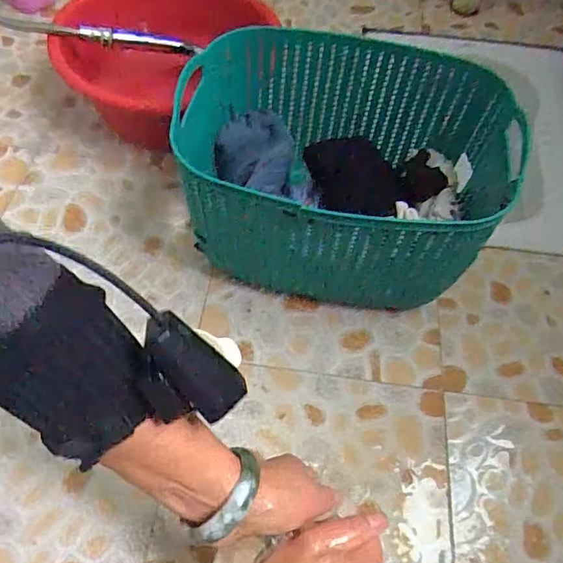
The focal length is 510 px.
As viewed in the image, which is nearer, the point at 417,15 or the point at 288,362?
the point at 288,362

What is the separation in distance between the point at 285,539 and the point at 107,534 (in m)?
0.23

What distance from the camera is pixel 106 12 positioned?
0.89 m

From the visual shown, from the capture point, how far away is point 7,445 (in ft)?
1.73

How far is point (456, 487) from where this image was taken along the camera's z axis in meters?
0.55

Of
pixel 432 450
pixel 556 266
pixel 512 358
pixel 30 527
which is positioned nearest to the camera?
pixel 30 527

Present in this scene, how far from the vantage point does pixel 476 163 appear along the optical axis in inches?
26.23

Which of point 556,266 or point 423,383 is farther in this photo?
point 556,266

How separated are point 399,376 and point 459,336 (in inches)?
4.02

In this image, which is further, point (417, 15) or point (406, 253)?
point (417, 15)

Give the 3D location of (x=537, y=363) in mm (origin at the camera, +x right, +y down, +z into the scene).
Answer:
(320, 102, 638)

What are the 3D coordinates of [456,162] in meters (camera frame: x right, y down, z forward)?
(0.245, -0.166, 0.714)

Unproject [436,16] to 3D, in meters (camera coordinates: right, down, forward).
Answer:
(0.331, -0.565, 1.087)

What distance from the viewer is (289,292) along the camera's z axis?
2.151 feet

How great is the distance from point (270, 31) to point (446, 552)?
0.62 metres

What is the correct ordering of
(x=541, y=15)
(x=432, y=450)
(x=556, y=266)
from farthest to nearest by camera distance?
(x=541, y=15) → (x=556, y=266) → (x=432, y=450)

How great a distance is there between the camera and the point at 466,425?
1.931 feet

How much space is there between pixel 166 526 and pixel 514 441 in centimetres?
39.3

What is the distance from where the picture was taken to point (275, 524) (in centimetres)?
35.4

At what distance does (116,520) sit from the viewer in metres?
0.51

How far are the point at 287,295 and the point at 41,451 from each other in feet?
1.08

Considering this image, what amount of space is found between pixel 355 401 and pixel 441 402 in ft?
0.34

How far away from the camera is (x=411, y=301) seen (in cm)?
63.1
